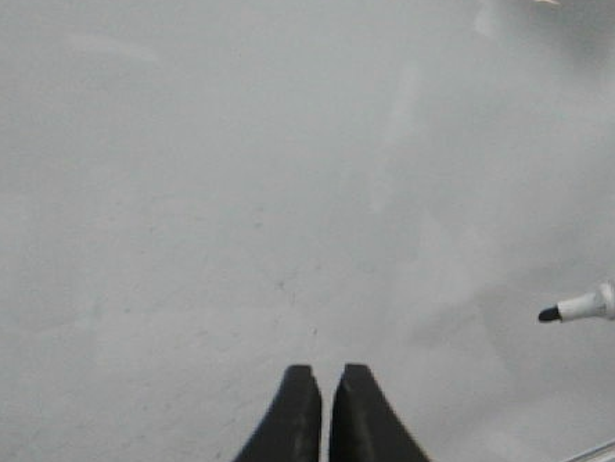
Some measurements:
Q1. What distance separates point (263, 337) from the camera? Report lengths in cm.
A1. Maybe 20.6 cm.

Q2. I want to know how far the whiteboard at pixel (162, 190) is from the camera. Report lengths in cm.
A2. Maybe 16.8 cm.

Q3. Compute the depth of point (190, 378) in camera coordinates. Report lengths in cm.
A3. Roughly 19.4 cm.

